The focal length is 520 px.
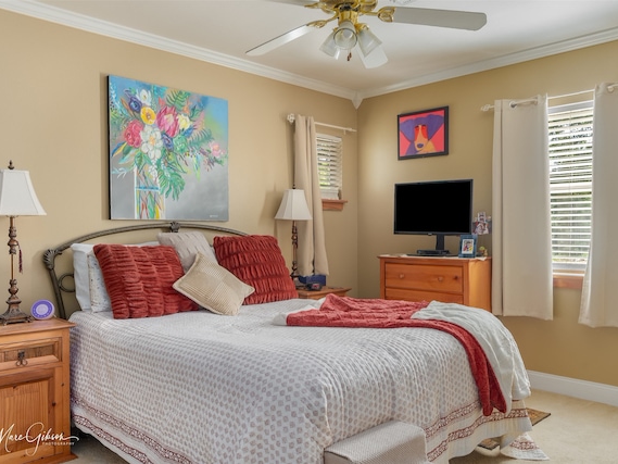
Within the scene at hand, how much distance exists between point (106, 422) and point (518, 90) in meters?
3.71

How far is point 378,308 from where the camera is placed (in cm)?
298

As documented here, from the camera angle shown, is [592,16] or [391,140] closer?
[592,16]

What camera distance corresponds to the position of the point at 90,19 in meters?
3.42

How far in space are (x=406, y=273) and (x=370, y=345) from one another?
7.06 feet

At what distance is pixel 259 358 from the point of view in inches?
76.8

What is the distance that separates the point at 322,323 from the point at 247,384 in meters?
0.81

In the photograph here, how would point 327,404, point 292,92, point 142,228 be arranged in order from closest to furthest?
1. point 327,404
2. point 142,228
3. point 292,92

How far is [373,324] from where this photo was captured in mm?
2511

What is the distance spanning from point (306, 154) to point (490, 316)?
2.47m

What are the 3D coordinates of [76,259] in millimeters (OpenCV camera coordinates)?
(-1434, 168, 3242)

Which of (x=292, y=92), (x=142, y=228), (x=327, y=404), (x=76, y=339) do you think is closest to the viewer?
(x=327, y=404)

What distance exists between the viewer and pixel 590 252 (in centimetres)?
364

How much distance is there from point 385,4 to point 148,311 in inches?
91.7

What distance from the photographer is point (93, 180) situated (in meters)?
3.48

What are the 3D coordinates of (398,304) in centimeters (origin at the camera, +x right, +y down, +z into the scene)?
(53, 43, 307)

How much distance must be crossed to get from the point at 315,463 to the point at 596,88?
10.9 ft

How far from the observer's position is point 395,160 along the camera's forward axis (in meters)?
5.02

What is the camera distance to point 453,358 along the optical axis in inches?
92.0

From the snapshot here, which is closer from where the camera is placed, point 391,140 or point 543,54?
point 543,54

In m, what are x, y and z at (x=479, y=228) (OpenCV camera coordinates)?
(1.40, -0.03, 4.26)

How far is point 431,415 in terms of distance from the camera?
218cm

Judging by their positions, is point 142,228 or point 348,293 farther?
point 348,293
